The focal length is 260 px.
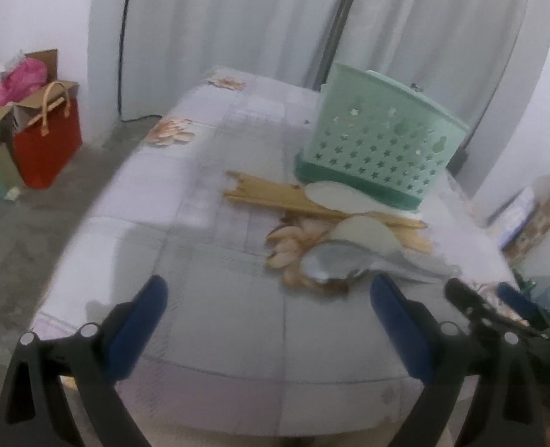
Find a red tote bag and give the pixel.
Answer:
(46, 140)

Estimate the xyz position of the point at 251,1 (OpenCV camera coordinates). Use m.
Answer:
(-0.095, -0.948, 0.780)

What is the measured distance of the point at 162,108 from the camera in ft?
3.783

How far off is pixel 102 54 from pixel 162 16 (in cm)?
32.7

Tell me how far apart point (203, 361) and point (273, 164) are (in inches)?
9.40

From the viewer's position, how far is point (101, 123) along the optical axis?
96.2cm

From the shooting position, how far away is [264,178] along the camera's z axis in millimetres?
283

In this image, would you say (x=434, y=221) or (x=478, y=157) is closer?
(x=434, y=221)

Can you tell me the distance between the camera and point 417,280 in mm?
236

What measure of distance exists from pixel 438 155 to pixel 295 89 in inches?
17.95

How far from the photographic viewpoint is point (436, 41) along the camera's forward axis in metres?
0.908

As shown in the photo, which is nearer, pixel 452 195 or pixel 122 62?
pixel 452 195

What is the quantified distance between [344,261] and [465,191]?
154.0cm

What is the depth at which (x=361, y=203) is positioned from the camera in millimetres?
272

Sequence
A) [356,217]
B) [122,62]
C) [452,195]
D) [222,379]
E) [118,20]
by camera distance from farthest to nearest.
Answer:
[122,62] > [118,20] > [452,195] > [356,217] > [222,379]

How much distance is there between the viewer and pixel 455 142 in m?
0.243

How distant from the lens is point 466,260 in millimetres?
284

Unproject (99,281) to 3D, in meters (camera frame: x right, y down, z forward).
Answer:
(-0.124, 0.043, 0.147)
